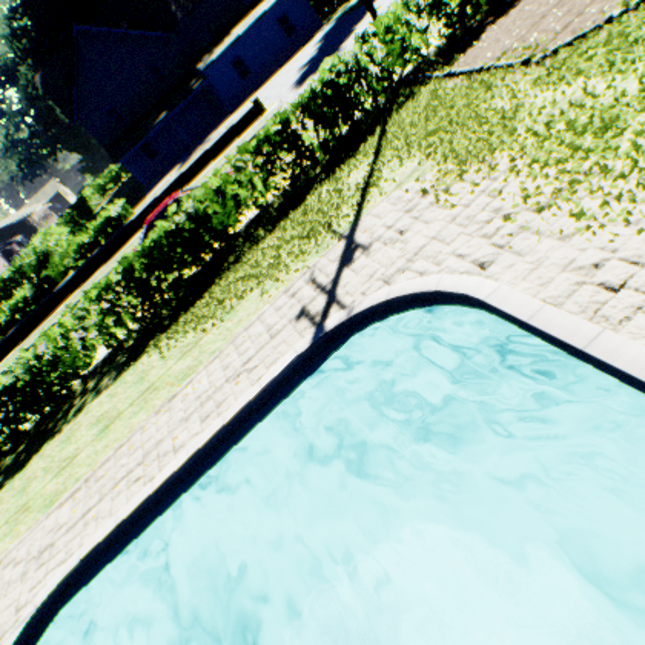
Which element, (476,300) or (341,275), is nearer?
(476,300)

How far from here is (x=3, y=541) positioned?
1110 centimetres

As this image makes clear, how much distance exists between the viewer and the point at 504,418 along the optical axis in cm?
837

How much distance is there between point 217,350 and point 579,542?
25.2 feet

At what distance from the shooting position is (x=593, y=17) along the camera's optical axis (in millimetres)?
10074

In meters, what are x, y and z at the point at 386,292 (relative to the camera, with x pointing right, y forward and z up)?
(1.04, 7.84, 0.44)

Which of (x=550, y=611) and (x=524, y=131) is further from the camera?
(x=524, y=131)

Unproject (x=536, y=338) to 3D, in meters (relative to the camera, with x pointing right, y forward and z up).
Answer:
(2.59, 5.73, -0.21)

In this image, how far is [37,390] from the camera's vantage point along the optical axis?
14.7 metres

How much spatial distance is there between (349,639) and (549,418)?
4.79 m

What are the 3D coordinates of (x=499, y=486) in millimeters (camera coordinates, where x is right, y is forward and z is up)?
(2855, 7455, -2638)

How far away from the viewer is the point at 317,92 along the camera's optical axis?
14.2 metres

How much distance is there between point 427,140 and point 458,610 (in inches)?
366

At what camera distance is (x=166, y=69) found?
45.3 metres

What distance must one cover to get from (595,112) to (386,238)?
12.4ft

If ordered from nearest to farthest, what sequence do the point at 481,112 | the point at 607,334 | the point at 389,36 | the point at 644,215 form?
the point at 607,334, the point at 644,215, the point at 481,112, the point at 389,36

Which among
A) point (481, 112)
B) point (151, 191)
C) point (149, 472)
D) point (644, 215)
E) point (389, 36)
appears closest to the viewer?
point (644, 215)

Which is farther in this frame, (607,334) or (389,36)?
(389,36)

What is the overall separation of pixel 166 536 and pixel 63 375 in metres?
8.51

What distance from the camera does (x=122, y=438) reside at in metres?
10.8

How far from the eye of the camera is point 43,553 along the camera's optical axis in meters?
9.39

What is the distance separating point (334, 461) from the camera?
9.34 metres

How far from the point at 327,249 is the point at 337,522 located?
5.60 meters
